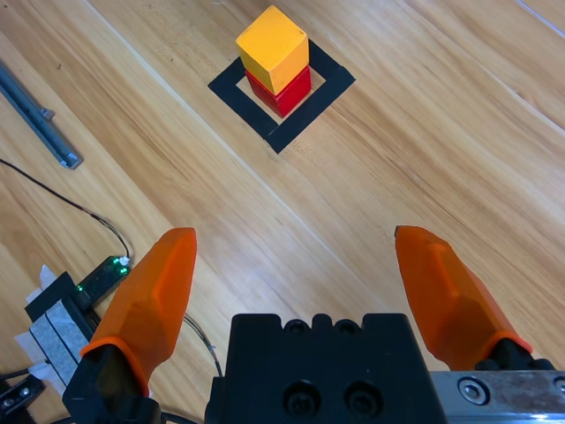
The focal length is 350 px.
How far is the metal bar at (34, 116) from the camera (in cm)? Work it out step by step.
Actual size ≈ 2.2 cm
Endpoints: (27, 123), (45, 108)
Apparent size = √((45 − 27)² + (123 − 108)²) = 23 px
Distance from the camera = focal length × actual size ÷ apparent size = 350 × 2.2 ÷ 23 = 33.5 cm
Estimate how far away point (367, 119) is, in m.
0.321
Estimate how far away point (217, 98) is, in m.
0.340
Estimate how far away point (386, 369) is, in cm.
6.9
